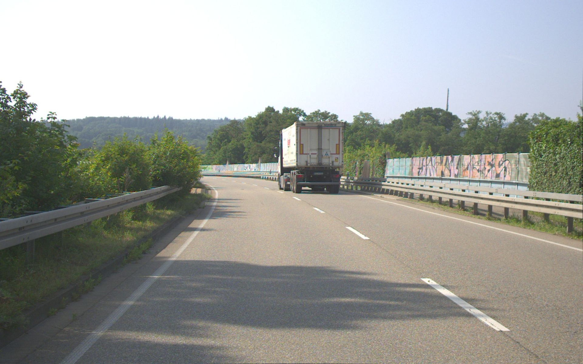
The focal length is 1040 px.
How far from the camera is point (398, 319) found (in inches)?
413

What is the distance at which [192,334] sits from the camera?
950 centimetres

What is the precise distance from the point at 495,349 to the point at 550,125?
30.0 m

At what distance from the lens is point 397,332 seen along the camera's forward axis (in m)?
9.66

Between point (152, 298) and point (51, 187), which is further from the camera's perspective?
point (51, 187)

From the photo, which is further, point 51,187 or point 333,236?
point 333,236

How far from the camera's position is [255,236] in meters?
22.8

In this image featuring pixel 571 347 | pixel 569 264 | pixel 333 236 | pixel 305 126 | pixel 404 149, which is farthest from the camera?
pixel 404 149

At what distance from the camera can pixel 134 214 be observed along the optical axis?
23056 millimetres

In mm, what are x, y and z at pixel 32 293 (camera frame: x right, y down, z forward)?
(-2644, 1179, 10715)

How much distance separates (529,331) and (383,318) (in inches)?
61.2

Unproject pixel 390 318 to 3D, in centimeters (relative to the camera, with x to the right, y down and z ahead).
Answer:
(104, 143, 1070)

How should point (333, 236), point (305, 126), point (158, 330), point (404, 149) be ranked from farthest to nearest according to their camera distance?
point (404, 149) → point (305, 126) → point (333, 236) → point (158, 330)

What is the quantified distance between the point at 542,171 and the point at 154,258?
2328 cm

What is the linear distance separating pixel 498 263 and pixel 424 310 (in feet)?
19.7

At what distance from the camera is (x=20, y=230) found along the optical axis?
11126mm

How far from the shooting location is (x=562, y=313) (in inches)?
439

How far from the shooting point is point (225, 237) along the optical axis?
22.4 meters

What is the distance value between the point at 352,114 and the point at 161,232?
3424 cm

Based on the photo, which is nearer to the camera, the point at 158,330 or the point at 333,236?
the point at 158,330

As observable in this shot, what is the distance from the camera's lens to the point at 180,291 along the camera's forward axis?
12.8 meters

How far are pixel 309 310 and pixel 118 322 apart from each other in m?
2.11

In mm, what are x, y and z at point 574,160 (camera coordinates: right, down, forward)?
(9363, -592, 34179)
